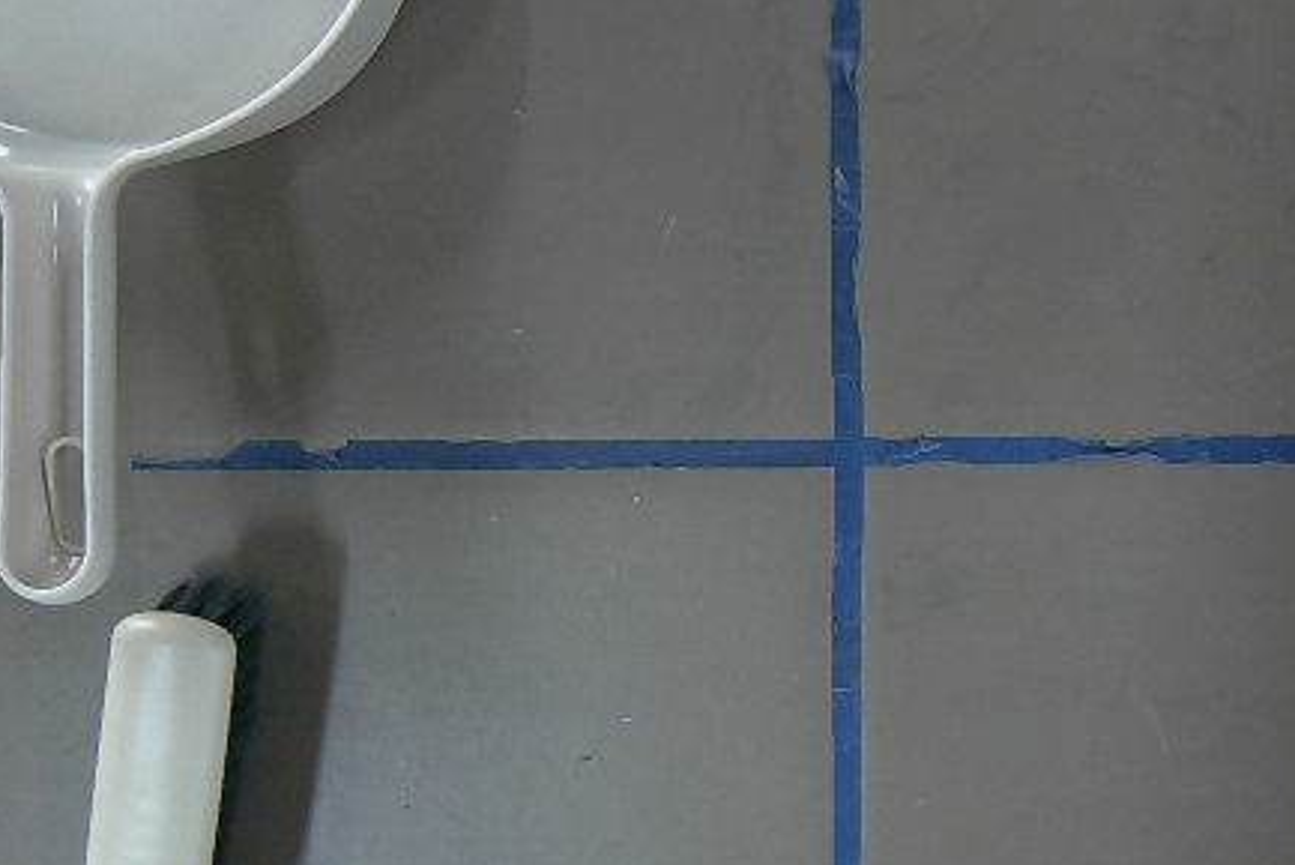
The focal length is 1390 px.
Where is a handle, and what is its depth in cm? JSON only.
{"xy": [58, 219], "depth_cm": 40.5}
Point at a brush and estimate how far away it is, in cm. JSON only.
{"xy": [177, 707], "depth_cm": 44.2}
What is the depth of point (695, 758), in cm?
49.9
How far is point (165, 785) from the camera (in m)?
0.445
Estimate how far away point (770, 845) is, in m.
0.503
